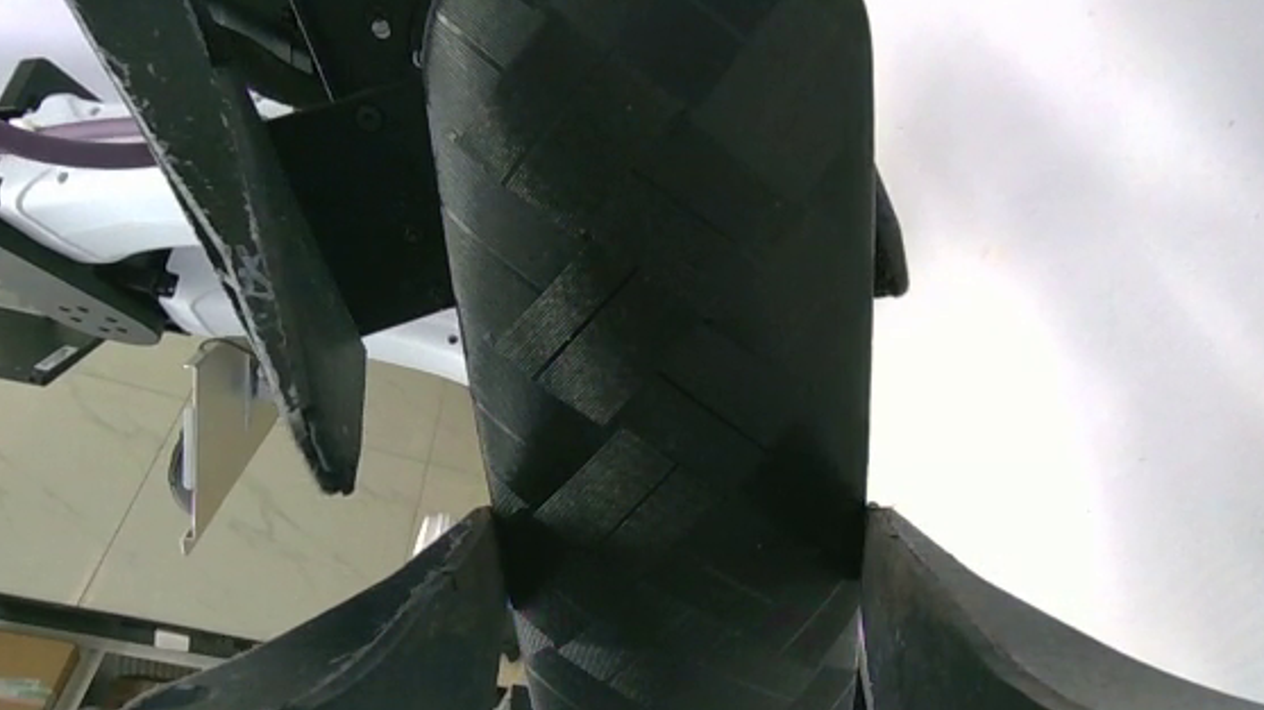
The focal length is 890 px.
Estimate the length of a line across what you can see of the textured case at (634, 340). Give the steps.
Actual span ≈ 5.7 cm
Opposite edges: (469, 352), (870, 325)
Span in pixels = √((870 − 469)² + (352 − 325)²) = 402 px
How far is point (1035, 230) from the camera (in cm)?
35.4
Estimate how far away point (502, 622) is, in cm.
12.5
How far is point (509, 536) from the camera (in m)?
0.134
